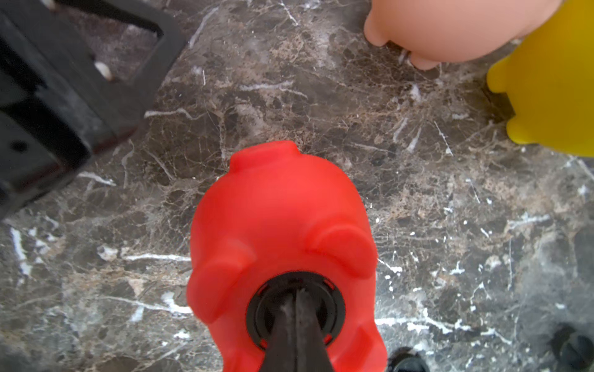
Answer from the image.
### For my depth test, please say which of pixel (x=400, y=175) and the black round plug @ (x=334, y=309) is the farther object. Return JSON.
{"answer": "pixel (x=400, y=175)"}

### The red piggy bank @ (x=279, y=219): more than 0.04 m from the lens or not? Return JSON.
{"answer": true}

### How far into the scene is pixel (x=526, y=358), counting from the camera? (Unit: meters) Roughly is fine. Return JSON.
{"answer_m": 0.19}

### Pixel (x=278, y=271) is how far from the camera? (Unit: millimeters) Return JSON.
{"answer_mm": 84}

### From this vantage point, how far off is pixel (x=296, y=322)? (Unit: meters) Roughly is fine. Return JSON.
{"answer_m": 0.07}

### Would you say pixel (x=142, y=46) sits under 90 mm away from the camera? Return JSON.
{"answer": false}

